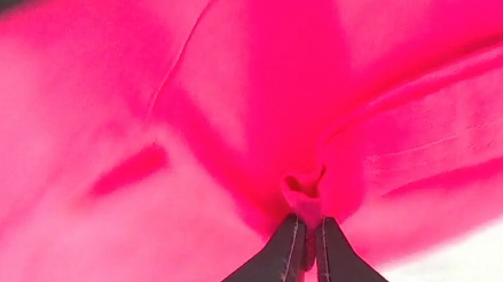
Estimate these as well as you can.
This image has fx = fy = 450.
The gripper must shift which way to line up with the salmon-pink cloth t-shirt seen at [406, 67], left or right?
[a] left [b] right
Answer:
[b] right
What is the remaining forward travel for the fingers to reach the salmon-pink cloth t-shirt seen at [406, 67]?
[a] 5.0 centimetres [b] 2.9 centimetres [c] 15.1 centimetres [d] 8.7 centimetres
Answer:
[a] 5.0 centimetres
